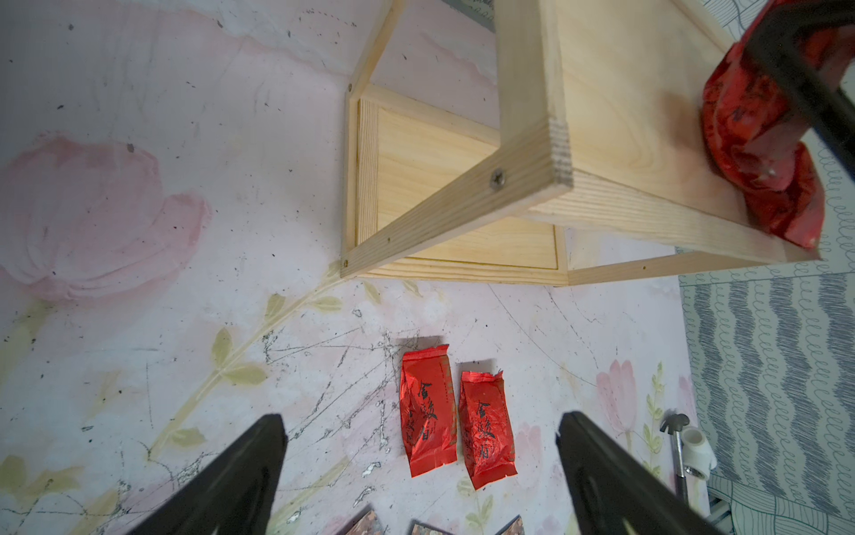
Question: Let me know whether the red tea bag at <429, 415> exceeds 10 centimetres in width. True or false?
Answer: false

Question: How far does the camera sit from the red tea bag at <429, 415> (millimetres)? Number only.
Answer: 275

